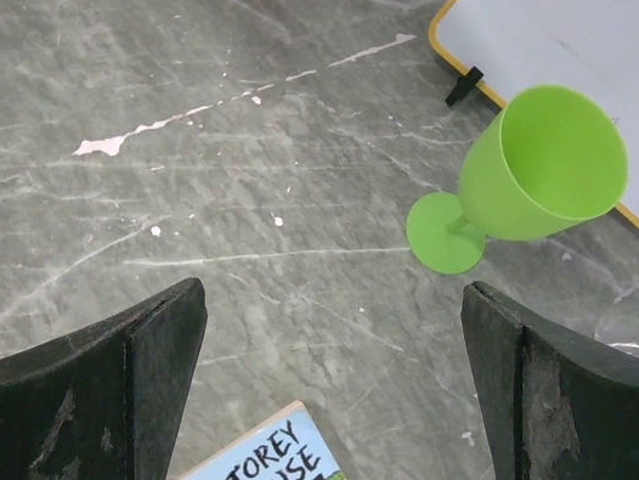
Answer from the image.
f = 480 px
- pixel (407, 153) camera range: 42.8 cm
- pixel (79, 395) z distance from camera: 8.0 cm
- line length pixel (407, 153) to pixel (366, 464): 26.0 cm
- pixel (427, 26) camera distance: 47.1 cm
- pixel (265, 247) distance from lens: 38.5 cm
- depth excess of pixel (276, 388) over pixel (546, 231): 8.8 cm
